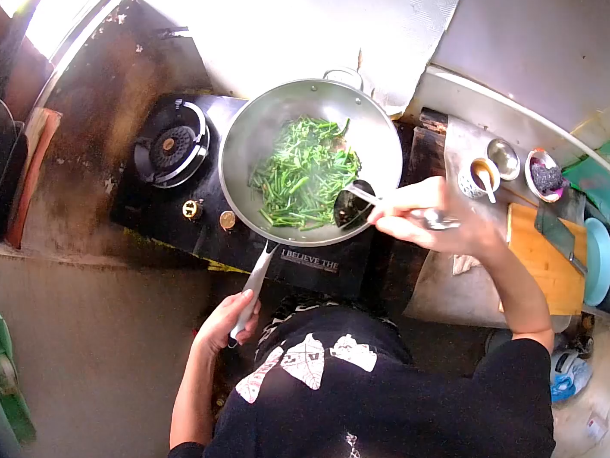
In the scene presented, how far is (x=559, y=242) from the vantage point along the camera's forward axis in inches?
19.17

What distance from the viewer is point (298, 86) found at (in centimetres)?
50.7

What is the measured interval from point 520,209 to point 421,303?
0.37 metres

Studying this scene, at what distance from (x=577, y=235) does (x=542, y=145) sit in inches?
12.09

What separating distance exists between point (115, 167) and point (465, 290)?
102.4 cm

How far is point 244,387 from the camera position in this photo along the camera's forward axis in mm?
224

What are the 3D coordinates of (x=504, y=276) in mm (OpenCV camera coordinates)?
(224, 55, 234)

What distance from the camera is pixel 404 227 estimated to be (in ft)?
0.82

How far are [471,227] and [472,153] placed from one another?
0.47m

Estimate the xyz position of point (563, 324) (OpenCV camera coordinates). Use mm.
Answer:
(808, 310, 490)

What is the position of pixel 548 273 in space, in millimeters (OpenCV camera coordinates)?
(653, 124, 480)

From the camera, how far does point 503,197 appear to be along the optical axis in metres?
0.55

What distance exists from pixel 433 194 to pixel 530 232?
0.54 metres

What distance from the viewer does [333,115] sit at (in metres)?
0.57

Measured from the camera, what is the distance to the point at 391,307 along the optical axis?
22.18 inches

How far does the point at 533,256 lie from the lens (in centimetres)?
49.4

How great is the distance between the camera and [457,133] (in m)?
0.57
